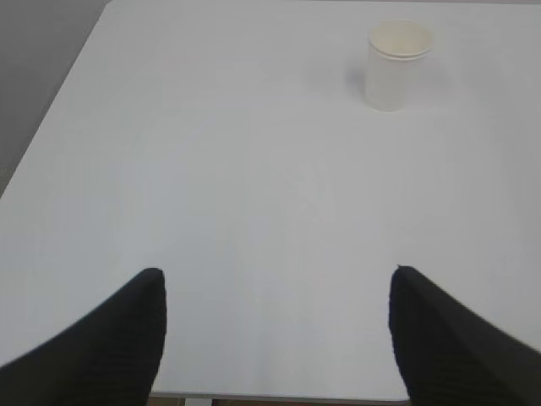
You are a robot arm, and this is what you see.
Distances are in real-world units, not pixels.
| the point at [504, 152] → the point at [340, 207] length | 208 mm |
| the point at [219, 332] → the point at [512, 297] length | 259 mm |
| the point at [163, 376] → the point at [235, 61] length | 421 mm |
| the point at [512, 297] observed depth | 371 mm |
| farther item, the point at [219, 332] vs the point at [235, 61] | the point at [235, 61] |
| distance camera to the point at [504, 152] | 479 mm |
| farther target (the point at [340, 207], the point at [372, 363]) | the point at [340, 207] |
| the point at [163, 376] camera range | 334 mm |
